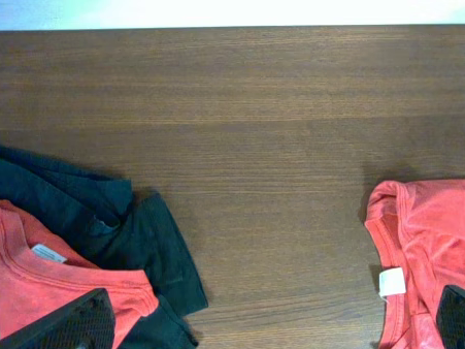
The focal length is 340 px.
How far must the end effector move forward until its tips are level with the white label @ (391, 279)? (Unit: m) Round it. 0.27
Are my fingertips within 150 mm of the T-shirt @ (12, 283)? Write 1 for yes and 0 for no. 0
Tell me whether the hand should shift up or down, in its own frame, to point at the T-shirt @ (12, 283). down
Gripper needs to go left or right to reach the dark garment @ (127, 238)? left
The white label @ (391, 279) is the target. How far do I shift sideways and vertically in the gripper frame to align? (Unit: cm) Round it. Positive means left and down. -15, 23
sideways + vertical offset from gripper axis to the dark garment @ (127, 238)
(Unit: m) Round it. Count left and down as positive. 0.18, 0.16
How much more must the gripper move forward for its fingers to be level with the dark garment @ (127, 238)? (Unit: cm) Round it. 26
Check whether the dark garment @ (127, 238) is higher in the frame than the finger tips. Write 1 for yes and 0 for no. 1
